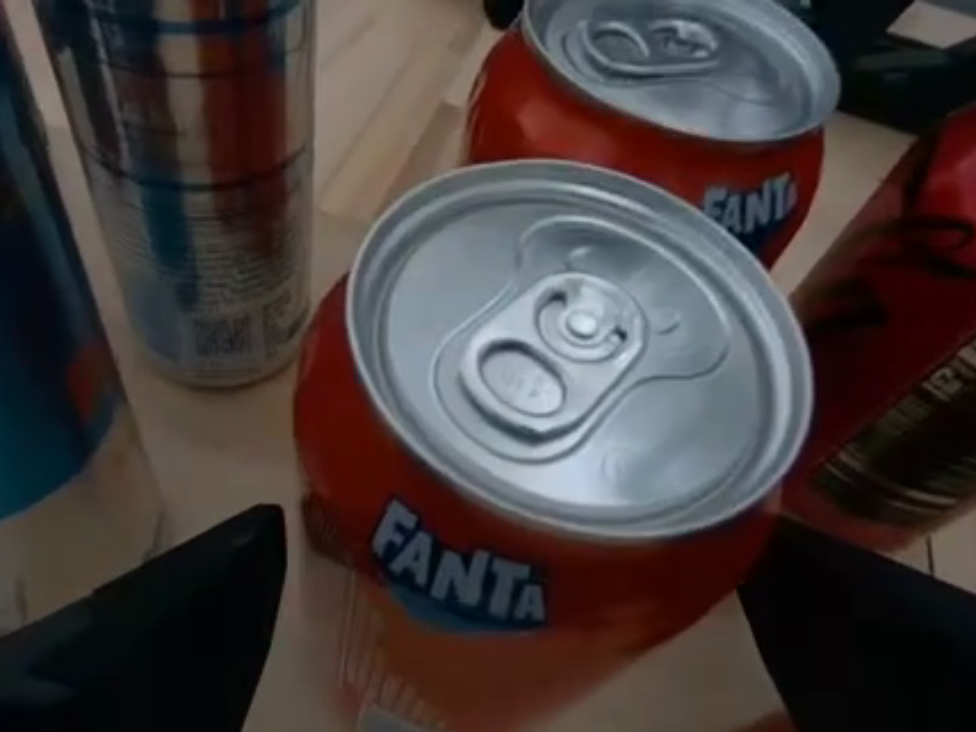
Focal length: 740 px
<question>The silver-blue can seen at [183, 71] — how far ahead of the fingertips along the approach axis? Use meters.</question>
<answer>0.054</answer>
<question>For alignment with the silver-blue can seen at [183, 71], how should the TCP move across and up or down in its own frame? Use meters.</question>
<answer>0.060 left, 0.069 up</answer>
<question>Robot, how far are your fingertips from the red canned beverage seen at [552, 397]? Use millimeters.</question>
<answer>36</answer>
